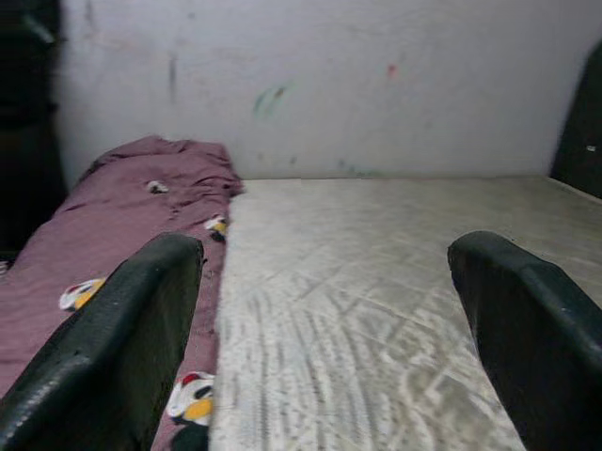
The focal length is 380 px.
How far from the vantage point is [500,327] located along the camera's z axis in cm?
8.1

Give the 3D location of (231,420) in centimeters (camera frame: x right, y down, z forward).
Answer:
(-9.5, 26.5, 50.5)

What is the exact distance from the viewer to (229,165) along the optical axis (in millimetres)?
1264

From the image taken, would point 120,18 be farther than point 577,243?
Yes

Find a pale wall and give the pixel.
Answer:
[375, 85]

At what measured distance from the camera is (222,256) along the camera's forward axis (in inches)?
33.75

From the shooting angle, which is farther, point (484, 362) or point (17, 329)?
point (17, 329)

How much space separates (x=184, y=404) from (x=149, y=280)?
507 mm

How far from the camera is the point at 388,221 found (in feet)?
3.510

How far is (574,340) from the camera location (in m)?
0.061

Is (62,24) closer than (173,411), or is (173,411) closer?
(173,411)

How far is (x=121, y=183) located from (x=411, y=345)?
0.875 meters

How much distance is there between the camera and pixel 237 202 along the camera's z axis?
3.794 ft

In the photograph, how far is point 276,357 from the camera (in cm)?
60.6

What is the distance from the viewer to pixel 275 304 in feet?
2.376

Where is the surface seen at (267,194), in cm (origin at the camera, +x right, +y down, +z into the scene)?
(-11.4, -8.4, 122.2)

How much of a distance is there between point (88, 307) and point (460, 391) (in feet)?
1.987

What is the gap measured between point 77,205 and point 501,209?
4.005 feet
